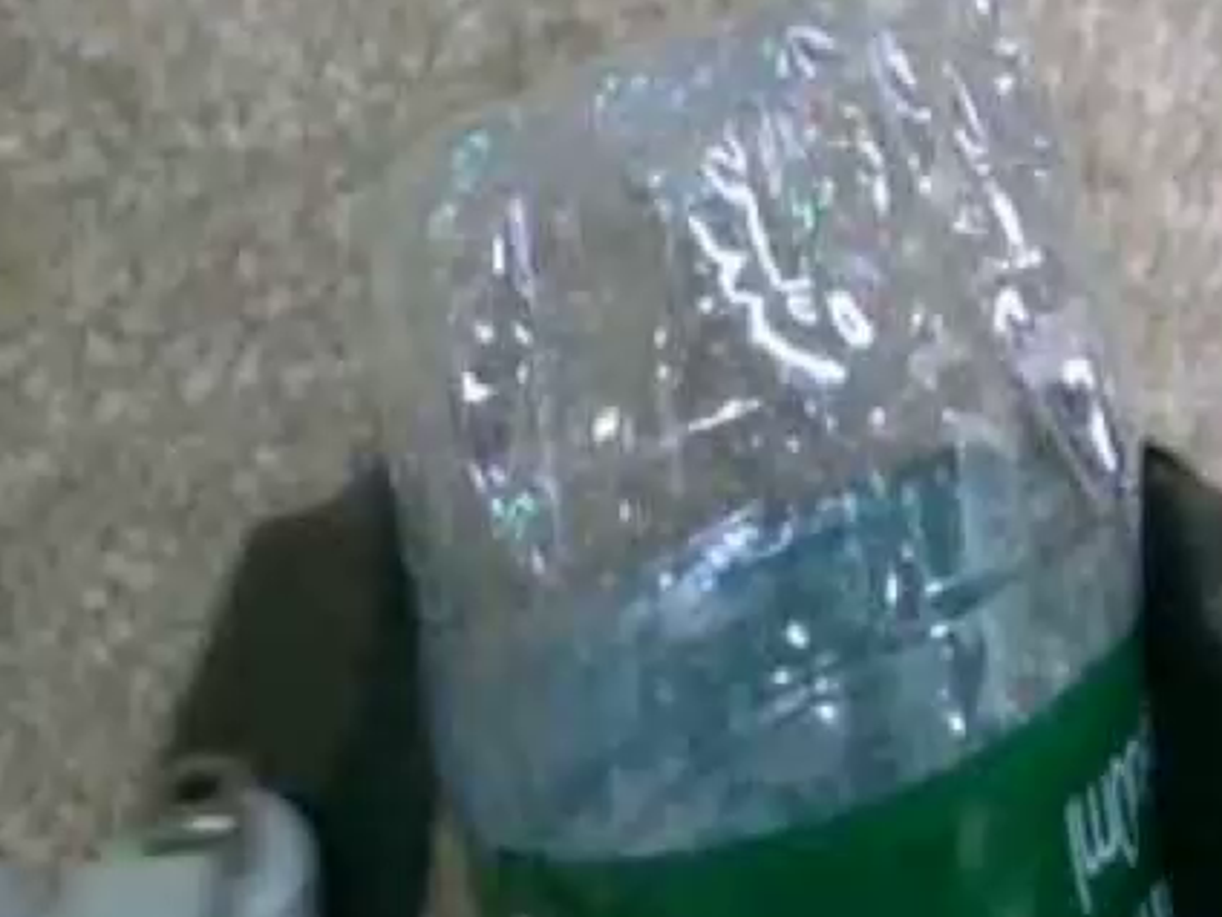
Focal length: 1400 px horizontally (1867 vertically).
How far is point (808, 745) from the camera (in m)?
0.099
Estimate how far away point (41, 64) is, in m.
0.124
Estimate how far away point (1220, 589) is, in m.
0.105
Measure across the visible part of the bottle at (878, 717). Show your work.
Actual size ~ 5.5 cm
Opposite edges: (442, 783), (1143, 678)
Apparent size = sqrt((1143 - 442)**2 + (783 - 678)**2) = 709 px
